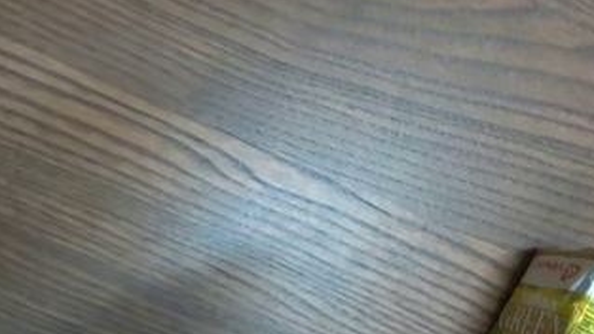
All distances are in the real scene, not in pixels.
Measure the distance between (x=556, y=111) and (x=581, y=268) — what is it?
0.09m

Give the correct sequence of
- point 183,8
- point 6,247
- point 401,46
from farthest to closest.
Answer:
point 401,46
point 183,8
point 6,247

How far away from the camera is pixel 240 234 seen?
0.27 metres

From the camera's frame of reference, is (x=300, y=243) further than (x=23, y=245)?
Yes

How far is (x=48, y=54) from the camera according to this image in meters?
0.26

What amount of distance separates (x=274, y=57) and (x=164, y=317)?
4.91 inches

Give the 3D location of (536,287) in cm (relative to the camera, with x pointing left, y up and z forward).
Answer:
(-10.8, -5.5, 27.9)

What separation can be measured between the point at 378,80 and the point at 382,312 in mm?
107

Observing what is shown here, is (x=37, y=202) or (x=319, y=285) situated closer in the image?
(x=37, y=202)

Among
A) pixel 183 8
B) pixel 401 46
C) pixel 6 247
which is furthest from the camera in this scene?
pixel 401 46

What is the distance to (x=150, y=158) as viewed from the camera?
10.44 inches

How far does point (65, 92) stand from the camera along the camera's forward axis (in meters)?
0.26

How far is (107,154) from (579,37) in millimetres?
236

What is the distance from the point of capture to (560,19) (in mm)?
314

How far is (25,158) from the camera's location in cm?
25.4

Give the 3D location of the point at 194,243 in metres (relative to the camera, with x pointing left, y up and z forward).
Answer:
(0.045, -0.034, 0.266)

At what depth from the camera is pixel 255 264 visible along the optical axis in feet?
0.89

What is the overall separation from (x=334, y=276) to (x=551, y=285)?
3.71 inches

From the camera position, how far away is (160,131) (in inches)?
10.51

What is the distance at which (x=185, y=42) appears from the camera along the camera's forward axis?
0.27 meters

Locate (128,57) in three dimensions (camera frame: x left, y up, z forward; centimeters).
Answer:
(7.3, 4.7, 26.7)

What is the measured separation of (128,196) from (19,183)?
0.146ft
